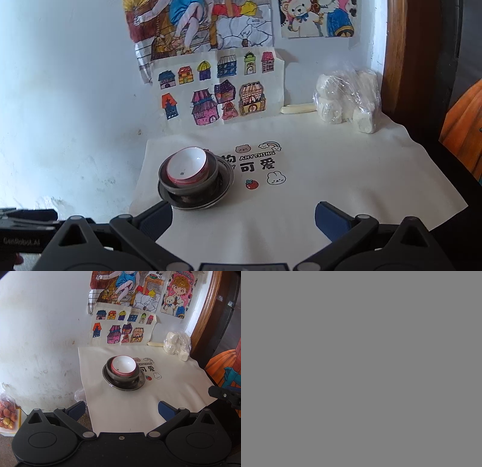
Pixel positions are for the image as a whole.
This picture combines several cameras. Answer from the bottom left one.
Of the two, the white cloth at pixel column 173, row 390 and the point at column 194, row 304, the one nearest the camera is the white cloth at pixel column 173, row 390.
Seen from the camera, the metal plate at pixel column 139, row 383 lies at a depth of 40.0 centimetres.
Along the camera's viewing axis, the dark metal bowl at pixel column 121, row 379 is 36.4 centimetres out.
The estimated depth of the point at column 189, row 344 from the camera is 62.6 centimetres.
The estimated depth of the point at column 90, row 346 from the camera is 55.8 centimetres.
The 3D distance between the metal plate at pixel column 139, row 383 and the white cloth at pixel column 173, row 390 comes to 17.1 centimetres.
